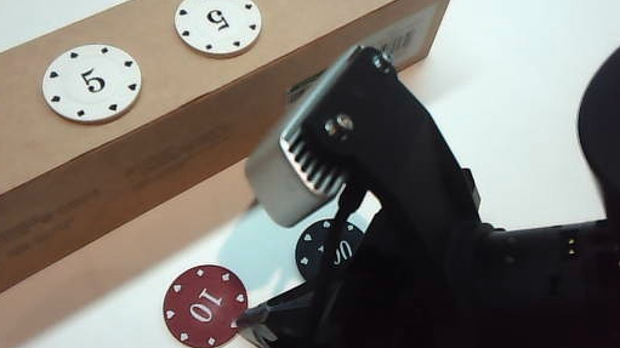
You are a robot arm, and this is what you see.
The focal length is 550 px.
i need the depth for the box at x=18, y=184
205 millimetres
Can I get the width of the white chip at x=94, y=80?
38 millimetres
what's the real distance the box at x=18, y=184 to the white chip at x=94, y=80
51 millimetres
